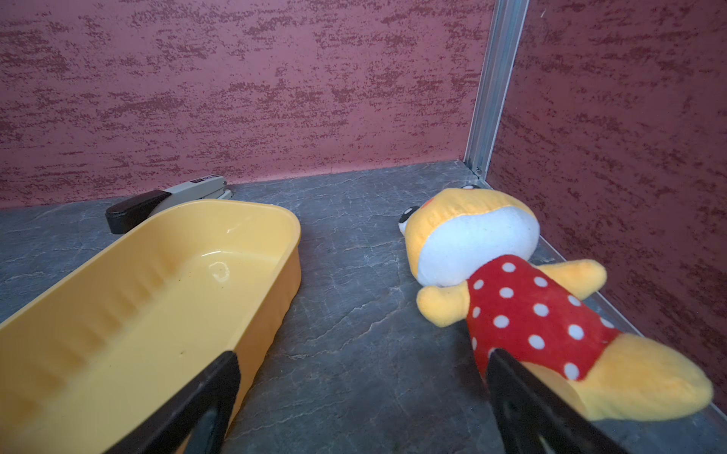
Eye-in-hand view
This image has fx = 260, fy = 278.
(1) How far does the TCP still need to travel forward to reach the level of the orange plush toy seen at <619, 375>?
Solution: 0.018 meters ahead.
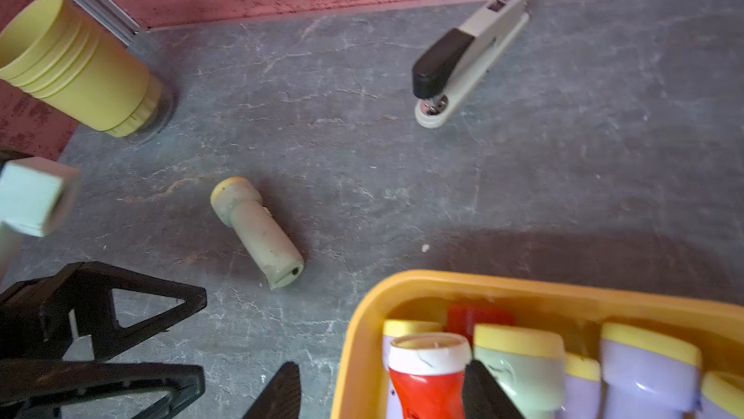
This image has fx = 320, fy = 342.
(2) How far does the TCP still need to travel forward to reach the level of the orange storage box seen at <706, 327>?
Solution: 0.058 meters ahead.
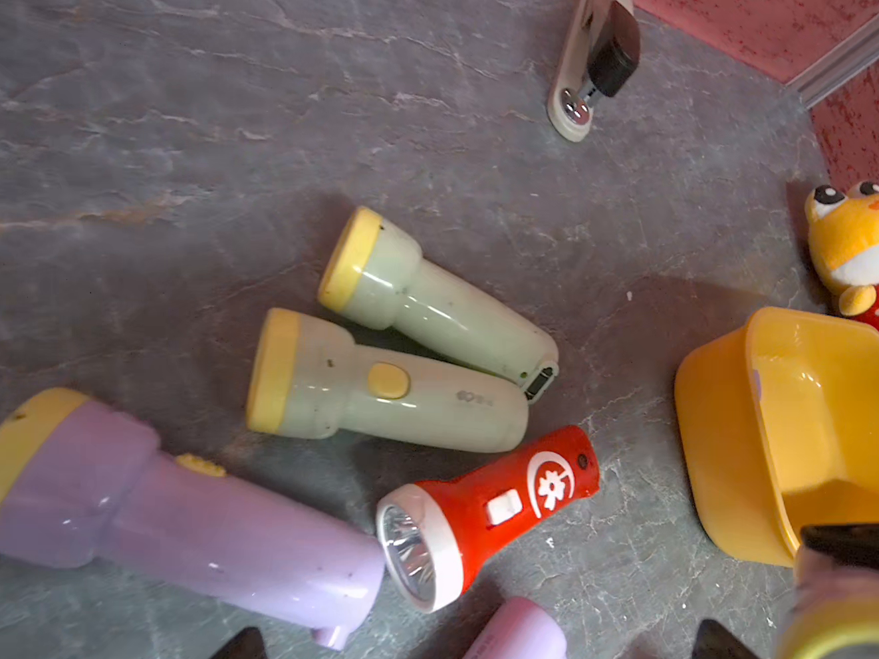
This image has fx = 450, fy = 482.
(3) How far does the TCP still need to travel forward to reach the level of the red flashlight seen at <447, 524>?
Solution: 0.069 meters ahead.
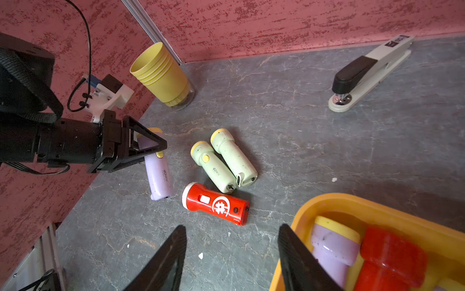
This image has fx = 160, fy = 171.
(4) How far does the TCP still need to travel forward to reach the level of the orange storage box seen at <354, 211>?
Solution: 0.067 meters ahead.
